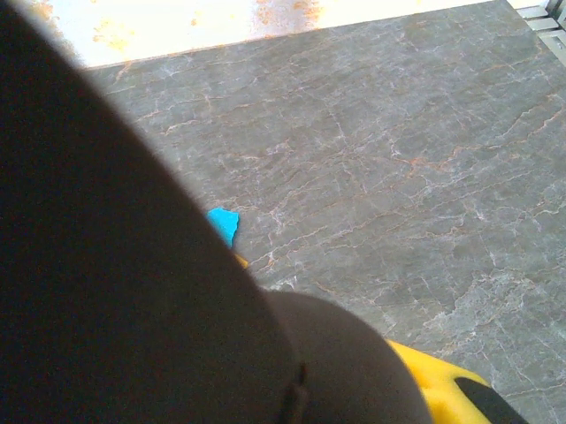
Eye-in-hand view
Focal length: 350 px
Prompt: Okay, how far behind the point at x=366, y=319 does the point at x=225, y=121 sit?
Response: ~0.141 meters.

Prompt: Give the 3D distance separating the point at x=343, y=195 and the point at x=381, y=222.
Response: ~0.045 meters.

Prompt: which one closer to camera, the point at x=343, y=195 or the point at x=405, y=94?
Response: The point at x=343, y=195.

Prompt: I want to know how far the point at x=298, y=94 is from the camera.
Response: ~0.425 meters.

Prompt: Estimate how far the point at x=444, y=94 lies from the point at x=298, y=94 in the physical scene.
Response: ~0.171 meters.

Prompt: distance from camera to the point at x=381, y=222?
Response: ~0.320 meters.

